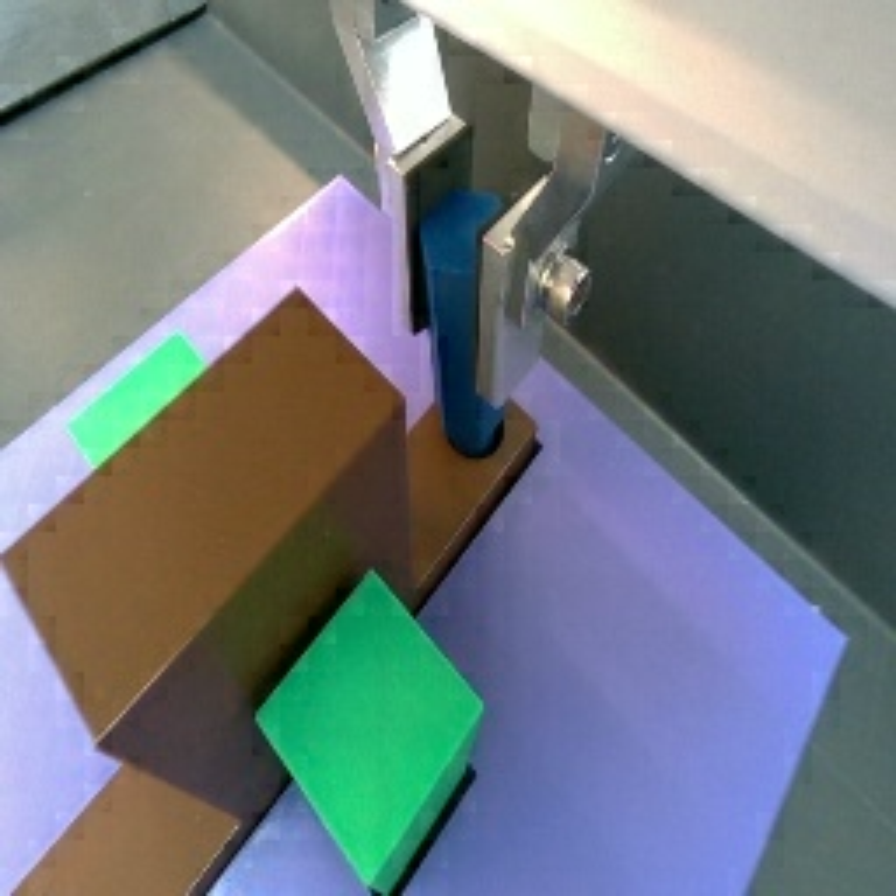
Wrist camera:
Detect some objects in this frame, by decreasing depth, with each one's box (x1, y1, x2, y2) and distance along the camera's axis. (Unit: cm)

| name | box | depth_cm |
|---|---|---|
| brown block | [410, 402, 539, 609] | 16.9 |
| purple board | [0, 182, 844, 896] | 15.4 |
| green block | [66, 332, 206, 466] | 12.9 |
| brown block | [14, 766, 248, 896] | 12.8 |
| green block | [256, 574, 483, 892] | 9.8 |
| brown block | [4, 294, 413, 819] | 8.1 |

